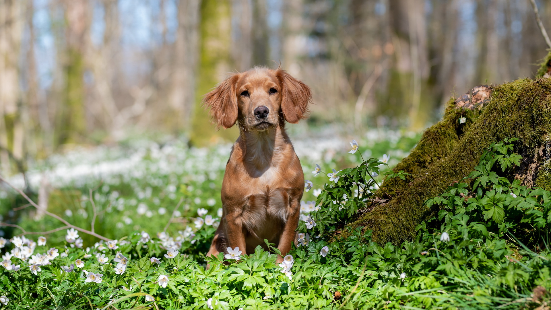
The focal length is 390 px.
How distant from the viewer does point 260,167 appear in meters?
3.21

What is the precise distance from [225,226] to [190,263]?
51 cm

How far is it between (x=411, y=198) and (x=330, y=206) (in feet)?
1.94

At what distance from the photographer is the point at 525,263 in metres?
2.20

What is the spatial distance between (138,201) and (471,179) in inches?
220

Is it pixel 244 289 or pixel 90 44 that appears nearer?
pixel 244 289

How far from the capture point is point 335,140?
1003 cm

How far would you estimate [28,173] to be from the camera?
10.8 meters

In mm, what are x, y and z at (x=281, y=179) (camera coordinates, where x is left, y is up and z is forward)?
(-45, -194, 3117)

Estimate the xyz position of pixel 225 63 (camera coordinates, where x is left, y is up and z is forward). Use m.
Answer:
(1.47, 2.72, 11.53)

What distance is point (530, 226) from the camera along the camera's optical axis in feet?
8.23

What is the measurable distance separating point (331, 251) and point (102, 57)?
22.3m

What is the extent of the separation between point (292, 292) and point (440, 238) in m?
0.97

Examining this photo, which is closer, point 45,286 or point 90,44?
point 45,286

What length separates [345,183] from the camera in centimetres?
301

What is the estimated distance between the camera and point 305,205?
3.79 m

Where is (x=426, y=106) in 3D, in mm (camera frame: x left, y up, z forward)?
(-4262, 1358, 11031)

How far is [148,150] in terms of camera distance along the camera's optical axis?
471 inches

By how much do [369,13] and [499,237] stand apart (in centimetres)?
1978

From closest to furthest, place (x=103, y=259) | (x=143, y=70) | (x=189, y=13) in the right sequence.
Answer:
(x=103, y=259) < (x=189, y=13) < (x=143, y=70)

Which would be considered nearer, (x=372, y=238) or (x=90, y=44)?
(x=372, y=238)

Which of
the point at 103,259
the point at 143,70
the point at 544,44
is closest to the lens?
the point at 103,259

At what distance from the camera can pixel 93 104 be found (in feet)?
87.1
